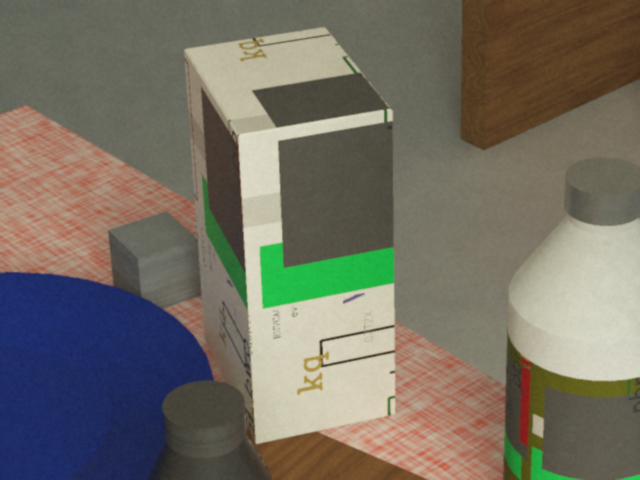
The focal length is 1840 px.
Length of the box near <294, 229>?
Answer:
0.182 meters
Could you estimate how far the box near <294, 229> is from the camera?
Answer:
0.787 meters
the depth at the cube near <156, 260>?
Answer:
0.923 meters
Estimate how far the box near <294, 229> lies from the cube near <156, 260> in the physical scene.
Answer:
0.154 meters
